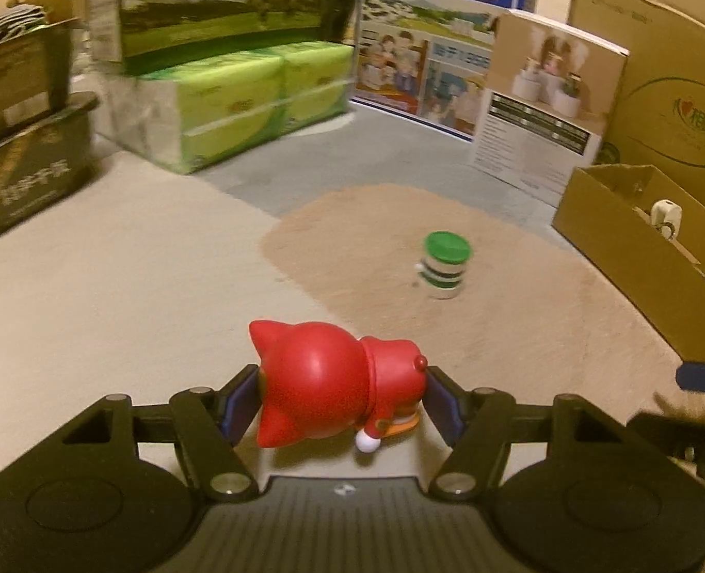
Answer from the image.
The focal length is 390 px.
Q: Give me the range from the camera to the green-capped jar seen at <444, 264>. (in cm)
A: 22.8 cm
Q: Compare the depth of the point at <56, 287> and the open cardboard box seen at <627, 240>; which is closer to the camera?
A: the point at <56, 287>
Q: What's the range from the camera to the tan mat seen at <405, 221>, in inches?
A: 12.0 in
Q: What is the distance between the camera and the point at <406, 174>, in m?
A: 0.366 m
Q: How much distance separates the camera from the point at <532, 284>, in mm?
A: 265 mm
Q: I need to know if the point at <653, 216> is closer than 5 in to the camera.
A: no
